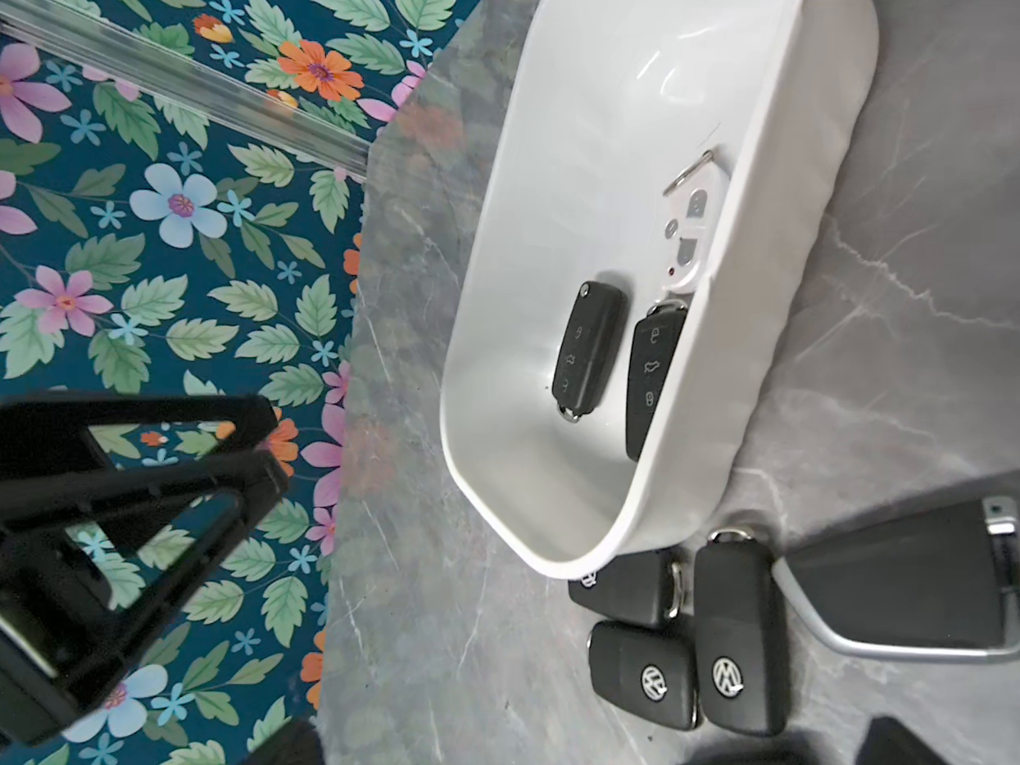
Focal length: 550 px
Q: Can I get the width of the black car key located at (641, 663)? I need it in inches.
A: Around 1.3 inches.
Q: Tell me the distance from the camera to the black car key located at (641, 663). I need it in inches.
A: Around 9.1 inches.
